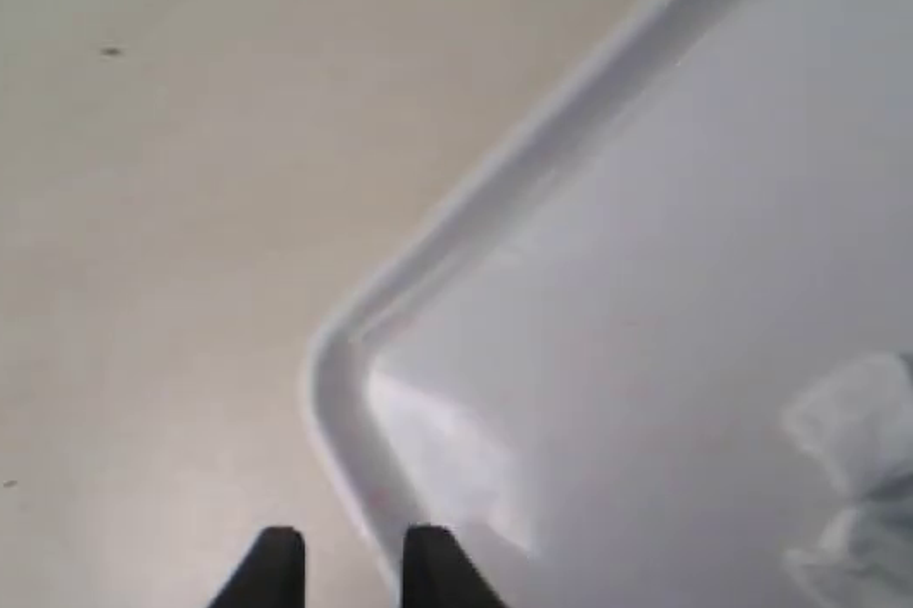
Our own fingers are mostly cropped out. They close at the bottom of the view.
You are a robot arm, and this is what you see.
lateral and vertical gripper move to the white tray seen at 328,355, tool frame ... 8 mm to the left and 25 mm down.
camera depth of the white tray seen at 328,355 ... 284 mm.
